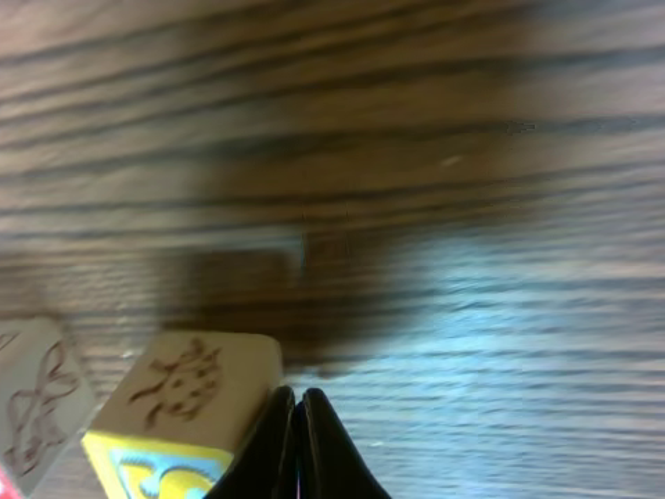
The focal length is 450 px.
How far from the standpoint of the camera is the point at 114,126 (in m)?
0.081

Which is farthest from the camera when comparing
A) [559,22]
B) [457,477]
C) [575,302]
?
[457,477]

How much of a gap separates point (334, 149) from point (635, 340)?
6.8 cm

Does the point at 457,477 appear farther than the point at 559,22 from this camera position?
Yes

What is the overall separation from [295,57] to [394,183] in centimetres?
2.7

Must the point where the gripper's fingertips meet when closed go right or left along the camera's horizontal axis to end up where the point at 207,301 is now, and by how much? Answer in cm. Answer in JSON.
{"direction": "left", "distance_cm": 2.0}

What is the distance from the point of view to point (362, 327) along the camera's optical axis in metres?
0.096

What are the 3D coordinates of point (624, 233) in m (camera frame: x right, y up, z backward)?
(0.049, 0.003, -0.080)

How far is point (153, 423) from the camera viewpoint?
0.082 m

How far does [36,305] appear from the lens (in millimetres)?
105

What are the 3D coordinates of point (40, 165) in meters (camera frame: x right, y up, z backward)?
(-0.060, 0.017, -0.087)

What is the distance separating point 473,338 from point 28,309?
105 mm

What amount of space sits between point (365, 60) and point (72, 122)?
5.6 cm

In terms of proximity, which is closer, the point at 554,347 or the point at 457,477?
the point at 554,347

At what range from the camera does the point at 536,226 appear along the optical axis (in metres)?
0.081

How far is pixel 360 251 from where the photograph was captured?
0.088 m

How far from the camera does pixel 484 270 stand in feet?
0.283

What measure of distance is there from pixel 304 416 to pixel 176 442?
0.023 m

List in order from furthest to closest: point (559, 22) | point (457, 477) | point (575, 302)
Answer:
point (457, 477) → point (575, 302) → point (559, 22)

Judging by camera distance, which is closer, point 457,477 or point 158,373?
point 158,373

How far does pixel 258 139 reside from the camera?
7.9 centimetres

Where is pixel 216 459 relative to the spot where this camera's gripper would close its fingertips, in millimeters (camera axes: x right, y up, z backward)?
(-12, -2, 18)

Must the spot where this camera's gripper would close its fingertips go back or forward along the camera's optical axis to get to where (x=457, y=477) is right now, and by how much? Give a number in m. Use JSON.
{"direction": "forward", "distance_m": 0.019}

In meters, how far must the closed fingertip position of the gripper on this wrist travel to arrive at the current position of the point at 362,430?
0.024

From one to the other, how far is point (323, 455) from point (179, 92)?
0.210ft

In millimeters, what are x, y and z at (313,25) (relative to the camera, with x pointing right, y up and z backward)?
(-3, 35, -70)

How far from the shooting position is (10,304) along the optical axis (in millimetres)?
106
